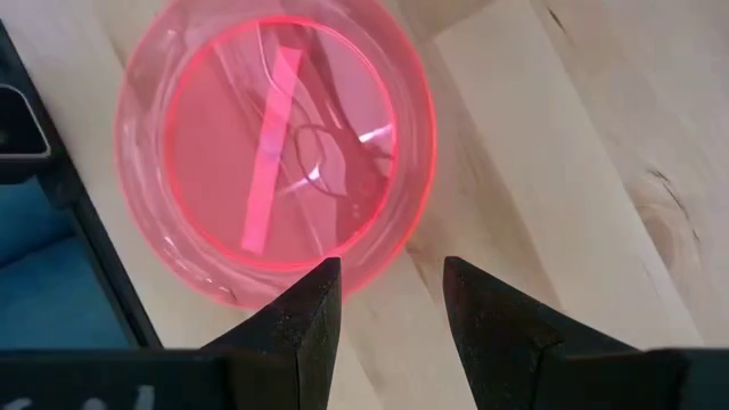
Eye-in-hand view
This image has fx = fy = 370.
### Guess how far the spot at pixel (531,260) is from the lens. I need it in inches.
about 6.3 inches

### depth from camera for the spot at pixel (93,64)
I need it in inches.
about 7.8 inches

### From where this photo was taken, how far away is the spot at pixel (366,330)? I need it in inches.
about 7.0 inches

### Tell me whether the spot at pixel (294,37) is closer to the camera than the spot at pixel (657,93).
no

